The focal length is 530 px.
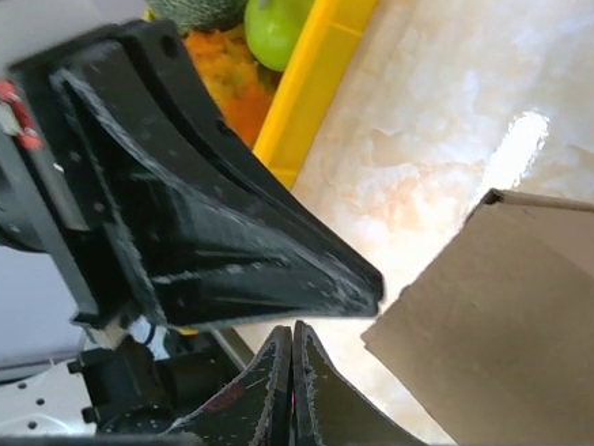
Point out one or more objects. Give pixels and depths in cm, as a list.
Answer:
- box [579,340]: 13.3 cm

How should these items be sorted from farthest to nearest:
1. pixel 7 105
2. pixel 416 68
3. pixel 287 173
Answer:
1. pixel 287 173
2. pixel 416 68
3. pixel 7 105

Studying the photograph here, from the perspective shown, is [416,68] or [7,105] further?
[416,68]

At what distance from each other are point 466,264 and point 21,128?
5.27 inches

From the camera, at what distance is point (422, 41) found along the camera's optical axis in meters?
0.39

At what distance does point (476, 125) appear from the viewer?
35.6 cm

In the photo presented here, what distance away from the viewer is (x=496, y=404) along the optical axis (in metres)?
0.14

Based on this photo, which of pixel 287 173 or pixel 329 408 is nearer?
pixel 329 408

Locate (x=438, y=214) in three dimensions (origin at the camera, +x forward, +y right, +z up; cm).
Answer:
(37.6, 10.0, 0.6)

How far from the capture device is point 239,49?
0.45 metres

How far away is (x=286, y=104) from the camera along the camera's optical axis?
40.6 cm

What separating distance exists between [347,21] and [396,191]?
13.1cm

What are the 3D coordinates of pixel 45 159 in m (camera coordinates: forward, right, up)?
(0.159, -0.074, 0.018)

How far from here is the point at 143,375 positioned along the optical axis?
1.556 feet

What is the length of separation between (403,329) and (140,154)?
0.10m

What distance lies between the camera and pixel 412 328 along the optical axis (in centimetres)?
15.9

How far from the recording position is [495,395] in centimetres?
14.1

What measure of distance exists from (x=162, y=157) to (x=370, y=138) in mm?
281
